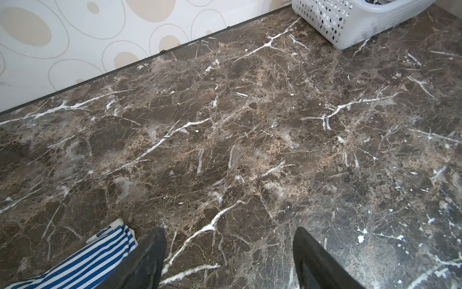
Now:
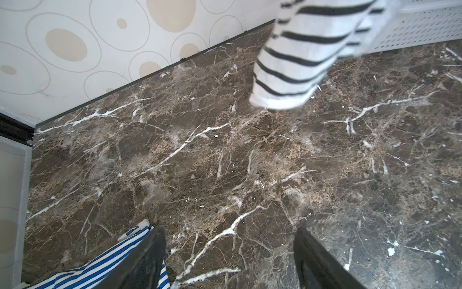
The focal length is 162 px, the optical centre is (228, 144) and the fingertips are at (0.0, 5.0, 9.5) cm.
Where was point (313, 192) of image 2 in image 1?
[291, 185]
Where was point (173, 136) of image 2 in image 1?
[151, 131]
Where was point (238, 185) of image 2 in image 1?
[218, 180]
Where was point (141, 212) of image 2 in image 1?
[114, 212]
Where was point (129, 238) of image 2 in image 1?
[99, 239]
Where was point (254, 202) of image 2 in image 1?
[235, 197]
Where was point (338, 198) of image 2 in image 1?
[315, 190]
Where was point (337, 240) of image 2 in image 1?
[313, 230]
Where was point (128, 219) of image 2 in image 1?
[99, 219]
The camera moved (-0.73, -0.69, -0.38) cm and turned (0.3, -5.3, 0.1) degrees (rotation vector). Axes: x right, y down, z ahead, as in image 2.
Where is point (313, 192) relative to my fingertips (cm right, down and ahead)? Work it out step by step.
Same point in image 1: (291, 185)
Lens distortion: small
Corrected for the turn = (291, 185) rotated by (-0.3, 5.3, -0.1) degrees = (309, 188)
Shift in x = 309 - 313 = -4 px, too small to triangulate
Depth by eye: about 25.3 cm
Right of the camera: about 13.2 cm
Down from the camera: about 7.0 cm
From the fingertips = (right, down, depth) - fingertips = (13.2, 7.0, 25.3) - (0.0, 5.0, 9.5) = (13.2, 2.0, 15.8) cm
Would closing now pinch that exact spot? no
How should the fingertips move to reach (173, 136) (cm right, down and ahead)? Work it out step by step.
Same point in image 1: (151, 131)
Lens distortion: small
Corrected for the turn = (151, 131) rotated by (-0.3, 5.3, -0.1) degrees = (169, 132)
Shift in x = 169 - 173 = -4 px, too small to triangulate
Depth by eye: about 31.9 cm
Right of the camera: about -10.9 cm
Down from the camera: about -1.4 cm
From the fingertips = (right, down, depth) - fingertips = (-10.9, -1.4, 31.9) - (0.0, 5.0, 9.5) = (-10.9, -6.4, 22.4) cm
Would closing now pinch that exact spot? no
